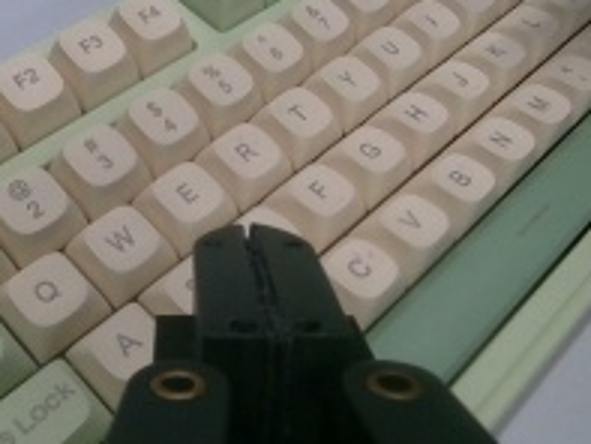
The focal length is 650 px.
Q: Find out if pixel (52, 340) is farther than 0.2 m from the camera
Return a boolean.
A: False
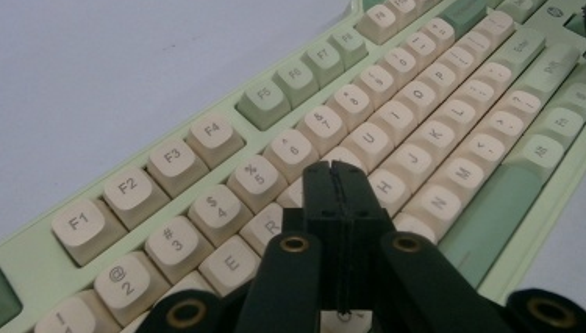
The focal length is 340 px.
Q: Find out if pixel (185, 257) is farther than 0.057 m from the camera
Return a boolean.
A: True
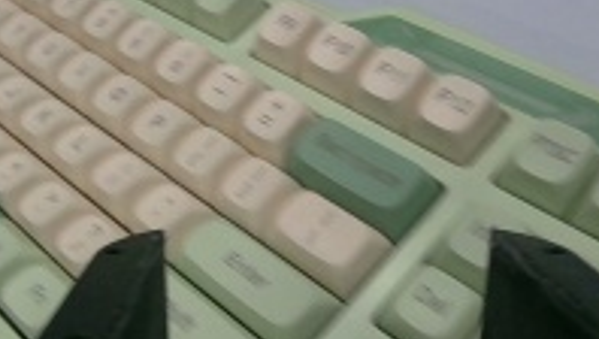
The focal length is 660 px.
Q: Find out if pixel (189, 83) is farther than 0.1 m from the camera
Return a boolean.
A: True
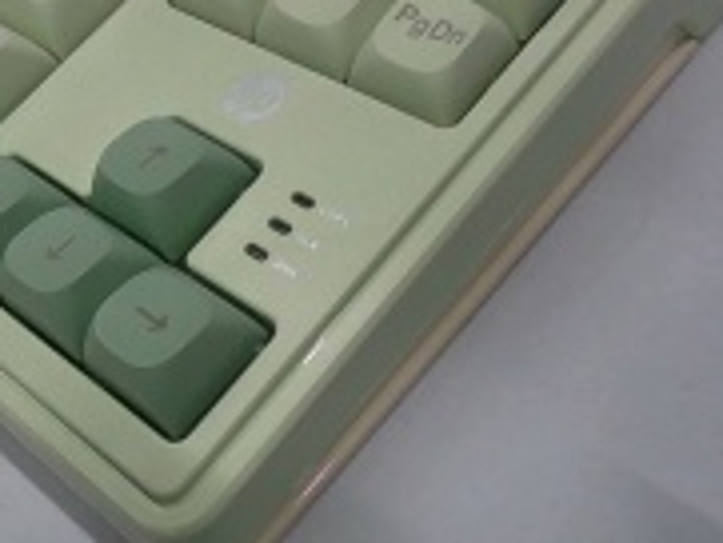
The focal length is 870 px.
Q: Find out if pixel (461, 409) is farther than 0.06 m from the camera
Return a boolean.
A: True
